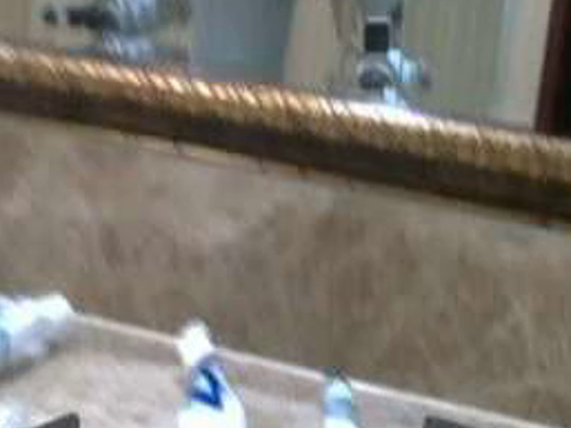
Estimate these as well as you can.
(1) Range to the small tubes at (212, 411), in cm?
Solution: 52.3 centimetres
(2) Compute the depth of the surface at (143, 118) in camera coordinates. [cm]
Solution: 61.2 centimetres
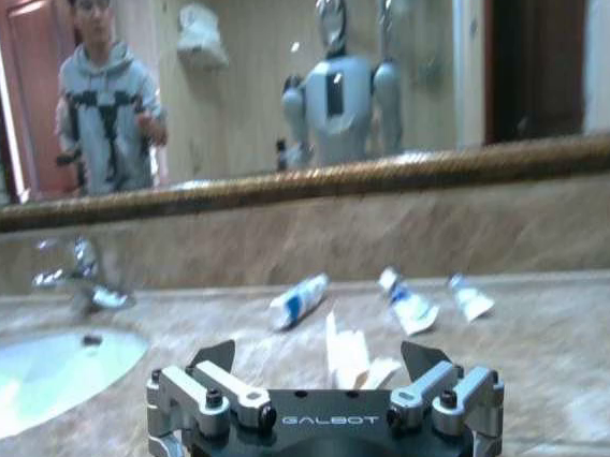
(3) Range to the surface at (460, 321), in cm?
Solution: 50.6 centimetres
(4) Compute the depth of the surface at (226, 57) in camera coordinates. [cm]
Solution: 280.1 centimetres
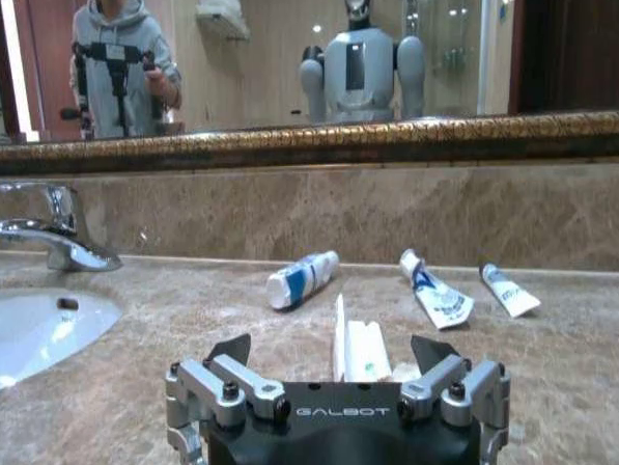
(5) Range to the larger tube at (440, 298), in cm?
Solution: 42.2 centimetres
(6) Compute the depth of the surface at (237, 11) in camera coordinates. [cm]
Solution: 252.6 centimetres
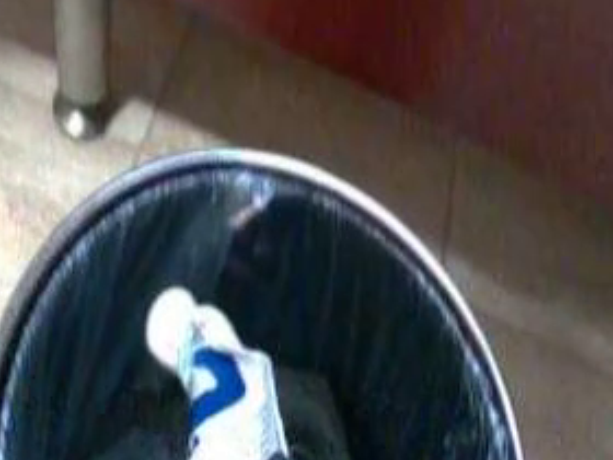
(7) Range to the surface at (438, 174), in cm?
Solution: 77.2 centimetres
(8) Compute the depth of the surface at (434, 3) in camera coordinates. [cm]
Solution: 46.1 centimetres
